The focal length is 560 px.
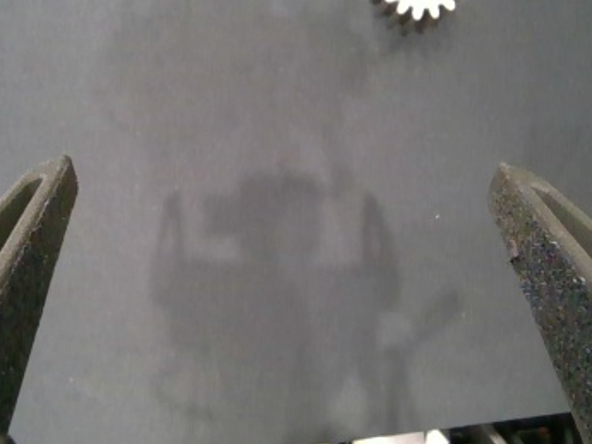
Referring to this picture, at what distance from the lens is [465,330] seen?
1.013 ft

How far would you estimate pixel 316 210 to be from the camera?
298 mm

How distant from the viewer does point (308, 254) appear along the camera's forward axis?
0.985 ft

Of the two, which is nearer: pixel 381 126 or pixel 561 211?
pixel 561 211

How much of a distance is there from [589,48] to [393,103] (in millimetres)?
103

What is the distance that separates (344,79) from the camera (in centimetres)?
29.0

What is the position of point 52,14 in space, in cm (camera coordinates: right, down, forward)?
(-12.9, -11.0, 27.7)

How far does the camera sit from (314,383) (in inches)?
12.13

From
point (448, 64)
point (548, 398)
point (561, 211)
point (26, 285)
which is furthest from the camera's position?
point (548, 398)

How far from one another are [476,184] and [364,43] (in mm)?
93

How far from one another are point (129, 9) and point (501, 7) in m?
0.192

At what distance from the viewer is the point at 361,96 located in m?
0.292

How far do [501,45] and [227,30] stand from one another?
0.464 ft

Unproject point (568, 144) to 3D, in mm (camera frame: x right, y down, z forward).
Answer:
(140, -40, 301)

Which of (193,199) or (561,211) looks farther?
(193,199)

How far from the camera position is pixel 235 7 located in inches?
11.15

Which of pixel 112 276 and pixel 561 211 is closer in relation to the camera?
pixel 561 211

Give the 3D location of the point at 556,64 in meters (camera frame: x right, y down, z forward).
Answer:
(0.133, -0.081, 0.296)

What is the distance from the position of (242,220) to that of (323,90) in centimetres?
8.0

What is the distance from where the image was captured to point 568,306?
0.100 metres

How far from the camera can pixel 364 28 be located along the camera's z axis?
0.945 feet

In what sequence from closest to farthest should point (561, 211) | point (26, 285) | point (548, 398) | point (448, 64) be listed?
point (26, 285) → point (561, 211) → point (448, 64) → point (548, 398)

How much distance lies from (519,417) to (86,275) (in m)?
0.245
